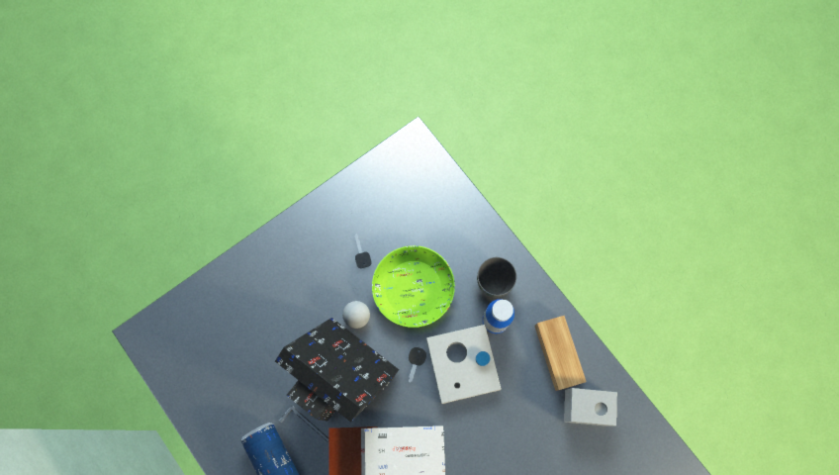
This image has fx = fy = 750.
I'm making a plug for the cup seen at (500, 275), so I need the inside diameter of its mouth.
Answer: 58 mm
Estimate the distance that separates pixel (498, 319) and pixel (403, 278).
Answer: 191 mm
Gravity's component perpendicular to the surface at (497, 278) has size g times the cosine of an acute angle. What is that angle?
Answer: 0 degrees
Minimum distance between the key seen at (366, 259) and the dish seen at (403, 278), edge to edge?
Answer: 21 mm
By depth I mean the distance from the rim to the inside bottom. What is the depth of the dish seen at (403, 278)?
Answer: 22 mm
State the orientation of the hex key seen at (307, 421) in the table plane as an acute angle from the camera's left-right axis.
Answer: 40 degrees
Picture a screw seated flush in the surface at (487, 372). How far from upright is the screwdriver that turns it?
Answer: 0 degrees
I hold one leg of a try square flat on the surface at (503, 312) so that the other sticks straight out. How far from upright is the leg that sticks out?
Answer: 0 degrees
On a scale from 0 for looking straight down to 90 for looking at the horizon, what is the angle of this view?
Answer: 15 degrees
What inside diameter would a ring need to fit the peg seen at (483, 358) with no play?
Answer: 22 mm
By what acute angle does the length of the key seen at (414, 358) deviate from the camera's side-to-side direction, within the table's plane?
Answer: 73 degrees
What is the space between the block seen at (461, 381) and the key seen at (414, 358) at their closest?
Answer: 5 mm
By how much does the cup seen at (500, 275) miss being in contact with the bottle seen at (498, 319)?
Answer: 9 mm
